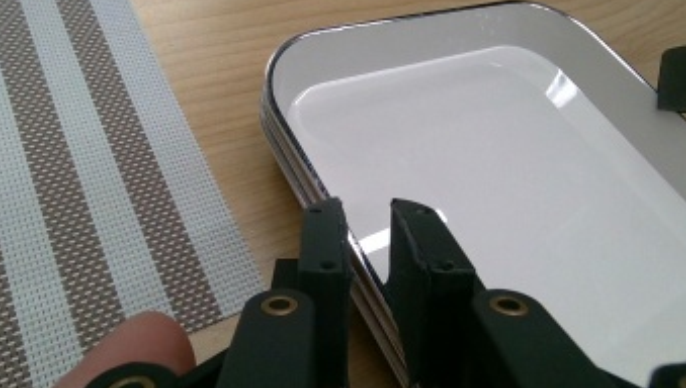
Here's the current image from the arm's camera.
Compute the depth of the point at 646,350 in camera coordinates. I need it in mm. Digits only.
137
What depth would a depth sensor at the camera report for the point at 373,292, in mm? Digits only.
94
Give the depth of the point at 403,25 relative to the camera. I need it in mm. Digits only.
164
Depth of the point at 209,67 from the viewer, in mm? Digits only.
166
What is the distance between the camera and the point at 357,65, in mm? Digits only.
166
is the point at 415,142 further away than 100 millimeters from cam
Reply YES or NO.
YES.
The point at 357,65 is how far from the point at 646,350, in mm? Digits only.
135
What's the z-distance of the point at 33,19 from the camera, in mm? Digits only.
155
